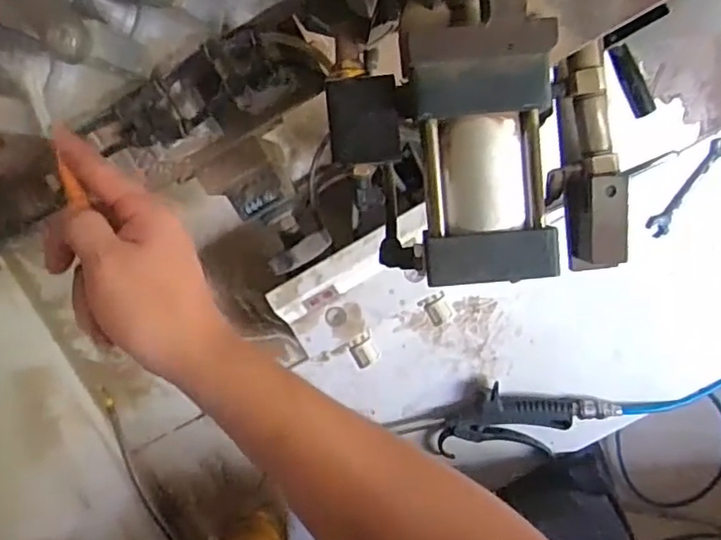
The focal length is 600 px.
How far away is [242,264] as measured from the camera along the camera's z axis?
738 millimetres

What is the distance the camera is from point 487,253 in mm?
326

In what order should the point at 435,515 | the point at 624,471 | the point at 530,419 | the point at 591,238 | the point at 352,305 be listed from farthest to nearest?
the point at 624,471, the point at 530,419, the point at 352,305, the point at 591,238, the point at 435,515

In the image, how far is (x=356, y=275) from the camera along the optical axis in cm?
63.7

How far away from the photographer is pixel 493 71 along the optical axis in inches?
12.24

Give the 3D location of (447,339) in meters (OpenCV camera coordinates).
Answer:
(0.107, 0.084, 0.723)

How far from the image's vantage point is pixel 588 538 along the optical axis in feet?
1.89

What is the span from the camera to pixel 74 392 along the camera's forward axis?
73.2cm

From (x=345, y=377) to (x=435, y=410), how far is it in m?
0.12

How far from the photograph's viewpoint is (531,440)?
731 mm

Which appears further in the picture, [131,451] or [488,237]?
[131,451]

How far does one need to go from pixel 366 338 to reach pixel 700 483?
3.448 feet

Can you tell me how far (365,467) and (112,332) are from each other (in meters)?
0.15

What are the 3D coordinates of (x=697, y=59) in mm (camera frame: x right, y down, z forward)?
(380, -237, 655)

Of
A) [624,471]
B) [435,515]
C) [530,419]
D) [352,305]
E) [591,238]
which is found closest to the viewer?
[435,515]

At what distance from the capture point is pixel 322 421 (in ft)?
1.09

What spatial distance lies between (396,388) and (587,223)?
39.6cm

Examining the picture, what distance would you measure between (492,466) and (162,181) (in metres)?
0.52

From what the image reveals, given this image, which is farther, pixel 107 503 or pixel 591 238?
pixel 107 503

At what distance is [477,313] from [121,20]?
0.49m

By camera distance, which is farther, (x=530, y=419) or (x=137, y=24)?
(x=530, y=419)

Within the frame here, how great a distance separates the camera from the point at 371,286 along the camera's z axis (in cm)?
64.3

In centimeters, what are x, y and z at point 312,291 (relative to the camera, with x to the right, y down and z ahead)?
(-5.0, 2.3, 63.5)
